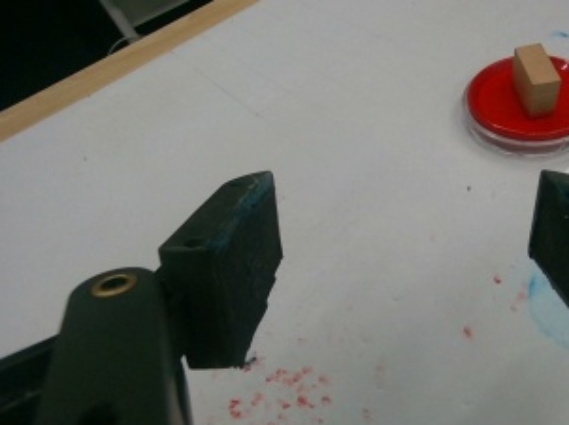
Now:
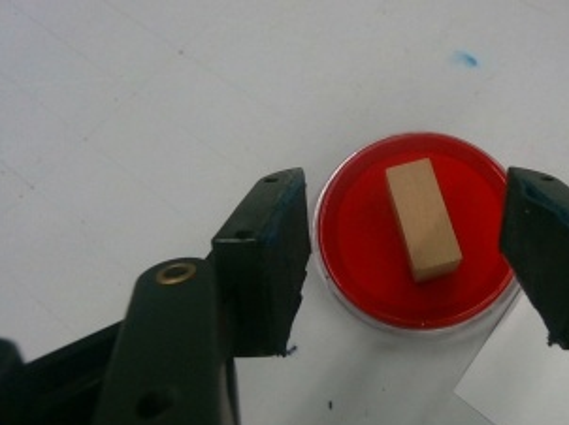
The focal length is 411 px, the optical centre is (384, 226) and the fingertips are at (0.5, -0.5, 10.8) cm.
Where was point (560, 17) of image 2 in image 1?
out of view
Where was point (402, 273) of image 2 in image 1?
[520, 114]
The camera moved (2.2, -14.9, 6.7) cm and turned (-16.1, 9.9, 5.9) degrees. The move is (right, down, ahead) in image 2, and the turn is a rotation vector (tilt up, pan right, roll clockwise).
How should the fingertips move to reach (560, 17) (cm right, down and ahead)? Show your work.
Same point in image 1: out of view, so can't triangulate
Depth ~ 19.7 cm
Right of the camera = (x - centre x) * depth / focal length = (560 - 384) * 19.7 / 411 = 8.4 cm
Down from the camera = (y - centre y) * depth / focal length = (17 - 226) * 19.7 / 411 = -10.0 cm
From the fingertips = (right, down, depth) - fingertips = (8.4, -10.0, 19.7) - (0.5, -0.5, 10.8) = (7.9, -9.5, 8.9) cm
Between the fingers? no
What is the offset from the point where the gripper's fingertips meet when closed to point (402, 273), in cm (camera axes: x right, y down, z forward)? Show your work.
Same point in image 1: (520, 114)
Lens distortion: small
Without the rotation = (520, 114) rotated by (16.1, -9.9, -5.9) degrees = (437, -28)
Parallax in y = -28 - 273 = -301 px
Pixels from centre = -28 - 226 = -254 px
Depth = (focal length * move down - pixels from centre * move ahead) / parallax = (411 * (-14.9) - (-254) * 6.7) / (-301) = (-6123.9 - (-1701.8)) / (-301) = -4422.1 / (-301) = 14.7 cm
Right of the camera = (x - centre x) * depth / focal length = (402 - 384) * 14.7 / 411 = 0.6 cm
Down from the camera = (y - centre y) * depth / focal length = (273 - 226) * 14.7 / 411 = 1.7 cm
From the fingertips = (right, down, depth) - fingertips = (0.6, 1.7, 14.7) - (0.5, -0.5, 10.8) = (0.1, 2.2, 3.9) cm
Between the fingers? no
